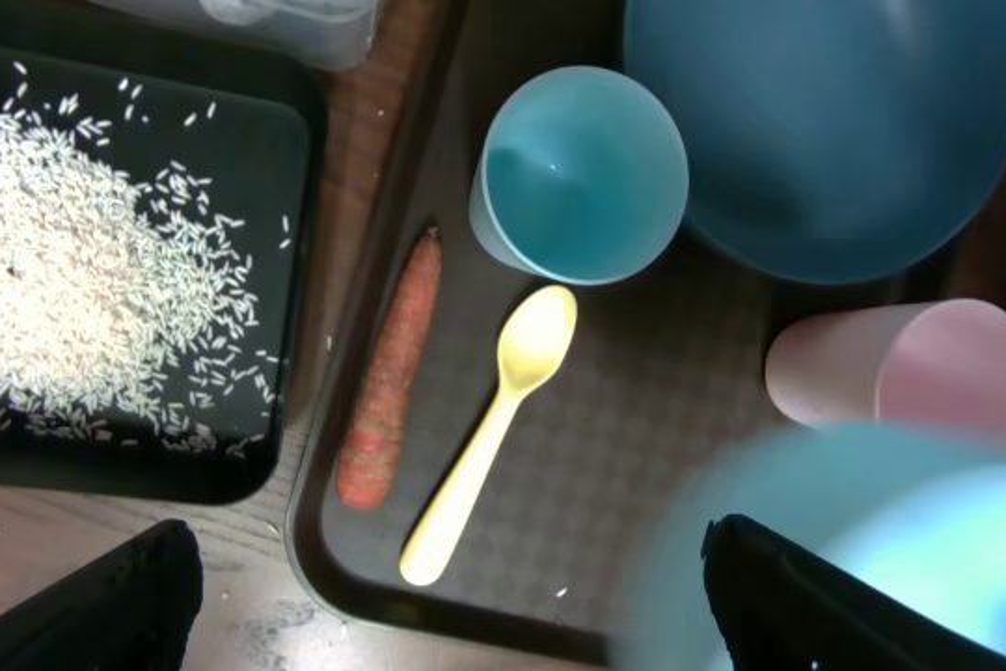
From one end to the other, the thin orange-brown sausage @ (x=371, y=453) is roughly 12.8 cm.
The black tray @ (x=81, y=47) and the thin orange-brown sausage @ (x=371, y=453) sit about 21.6 cm from each other.
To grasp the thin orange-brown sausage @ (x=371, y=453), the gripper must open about 2.0 cm.
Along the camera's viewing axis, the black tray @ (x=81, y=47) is 25.8 cm out.
